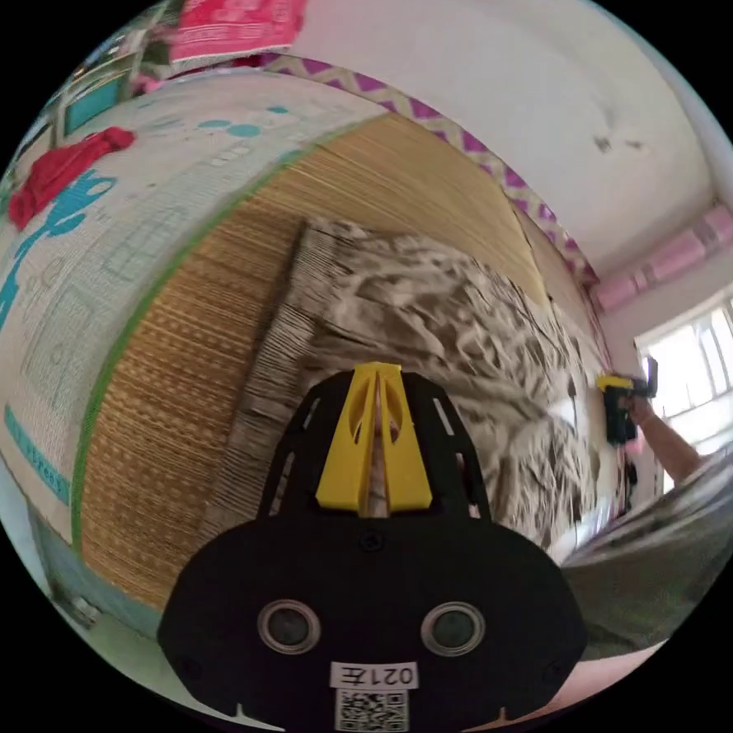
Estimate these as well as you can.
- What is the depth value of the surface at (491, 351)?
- About 45.9 centimeters.
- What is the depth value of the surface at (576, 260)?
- About 162.2 centimeters.
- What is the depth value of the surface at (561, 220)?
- About 134.9 centimeters.
